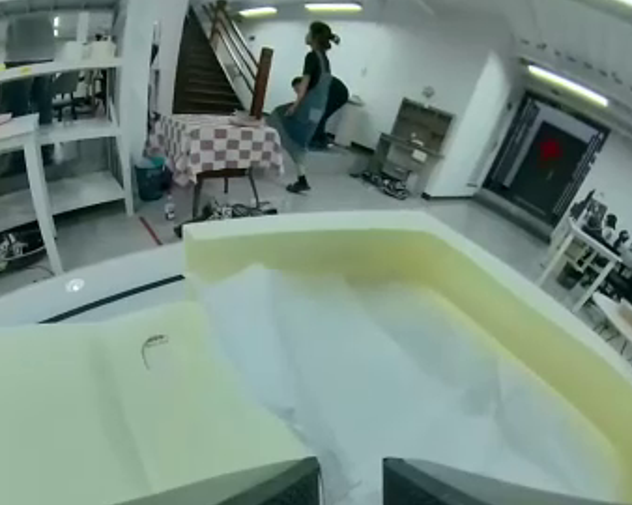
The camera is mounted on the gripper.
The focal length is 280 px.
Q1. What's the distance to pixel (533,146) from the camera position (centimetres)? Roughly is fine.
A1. 561 cm

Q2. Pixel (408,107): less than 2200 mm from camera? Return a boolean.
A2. false

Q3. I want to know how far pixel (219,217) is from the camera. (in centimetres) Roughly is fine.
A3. 181 cm

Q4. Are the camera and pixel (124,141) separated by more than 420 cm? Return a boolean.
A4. false

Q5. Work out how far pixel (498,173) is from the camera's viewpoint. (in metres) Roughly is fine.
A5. 5.67 m

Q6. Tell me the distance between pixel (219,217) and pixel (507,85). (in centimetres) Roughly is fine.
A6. 501 cm

